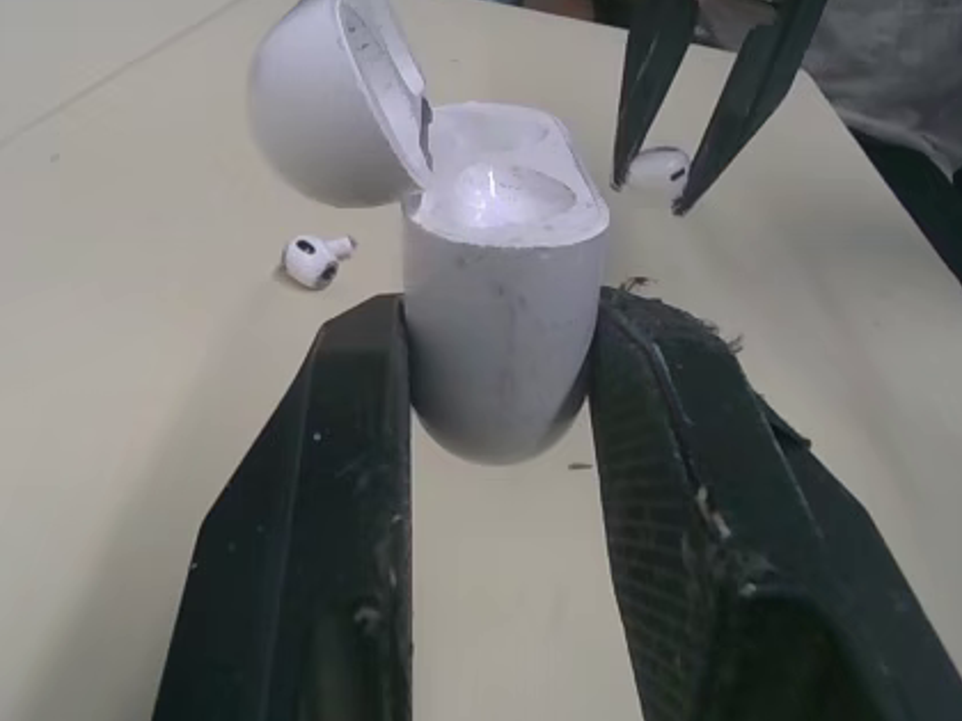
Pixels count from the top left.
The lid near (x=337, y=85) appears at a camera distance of 8.5cm.
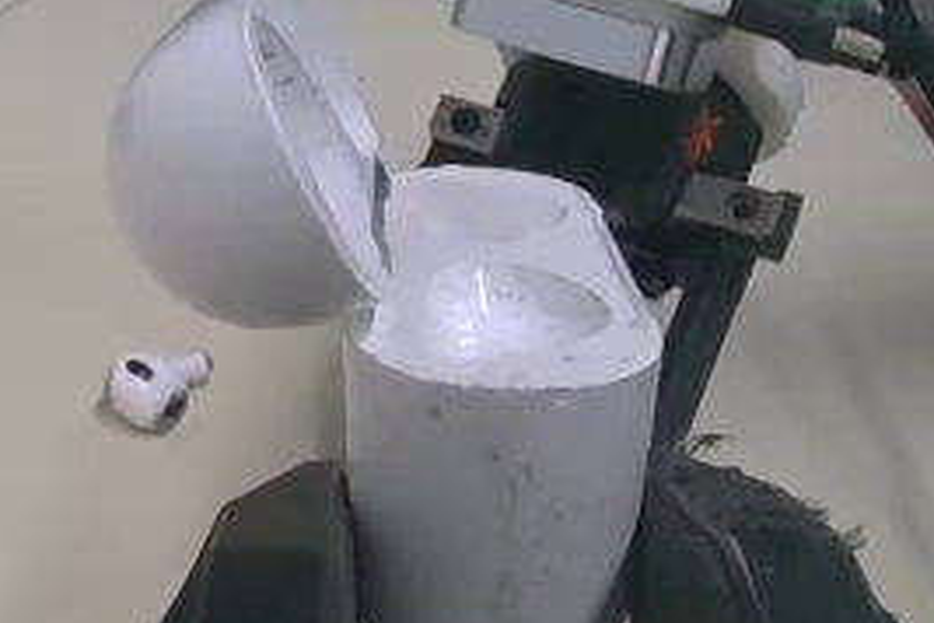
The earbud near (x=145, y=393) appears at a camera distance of 28.6cm.
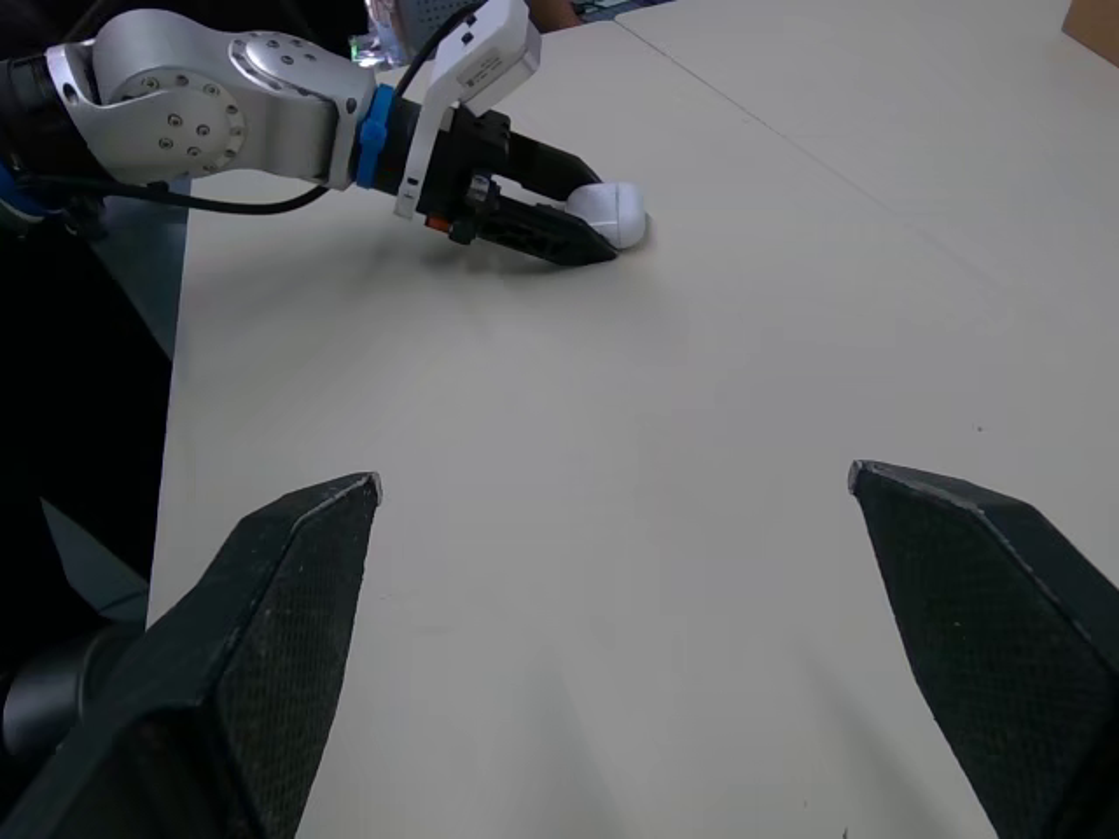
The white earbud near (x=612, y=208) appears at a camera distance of 37.7cm.
